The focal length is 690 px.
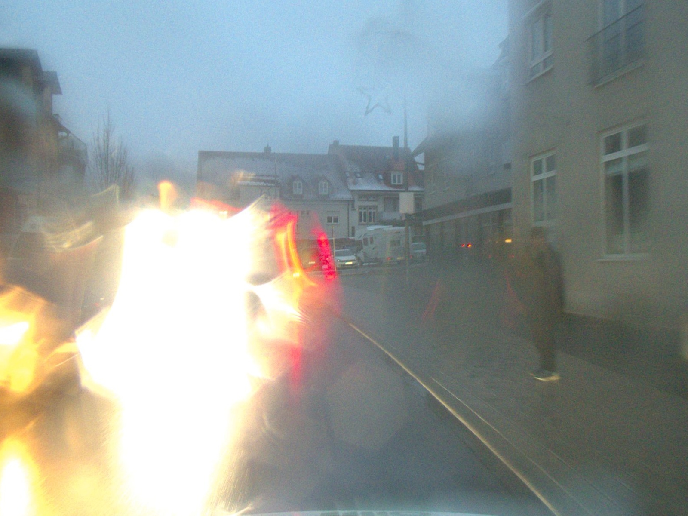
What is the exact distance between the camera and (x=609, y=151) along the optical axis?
14.0 metres

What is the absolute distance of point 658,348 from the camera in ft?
32.1

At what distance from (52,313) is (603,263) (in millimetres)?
10496

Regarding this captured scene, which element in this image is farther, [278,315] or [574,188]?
[278,315]

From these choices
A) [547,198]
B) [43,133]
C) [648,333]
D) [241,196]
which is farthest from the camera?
[241,196]

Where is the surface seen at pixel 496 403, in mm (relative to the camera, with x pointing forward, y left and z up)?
(6953, -1527, -1385)

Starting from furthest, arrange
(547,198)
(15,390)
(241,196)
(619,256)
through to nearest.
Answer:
(241,196) → (547,198) → (619,256) → (15,390)

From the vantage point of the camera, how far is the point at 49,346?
7784mm

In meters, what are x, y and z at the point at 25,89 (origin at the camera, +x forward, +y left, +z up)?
(31.42, 14.46, 7.31)

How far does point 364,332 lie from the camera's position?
536 inches

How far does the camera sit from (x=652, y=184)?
12.3m

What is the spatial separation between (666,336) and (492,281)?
9678 mm

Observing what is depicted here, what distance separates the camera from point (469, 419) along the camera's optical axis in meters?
6.57

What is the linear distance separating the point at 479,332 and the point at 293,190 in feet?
206

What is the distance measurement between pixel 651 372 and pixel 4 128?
28.9 m

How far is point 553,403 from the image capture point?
7985 millimetres

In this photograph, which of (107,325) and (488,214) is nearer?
(107,325)

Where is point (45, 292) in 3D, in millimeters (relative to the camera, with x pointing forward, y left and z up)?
(8063, 3473, -381)

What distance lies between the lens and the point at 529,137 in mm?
17279

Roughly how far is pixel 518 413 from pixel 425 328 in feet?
23.5

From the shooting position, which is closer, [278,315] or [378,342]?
[378,342]

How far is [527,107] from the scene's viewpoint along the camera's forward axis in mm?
17473

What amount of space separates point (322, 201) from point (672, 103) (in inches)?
2516
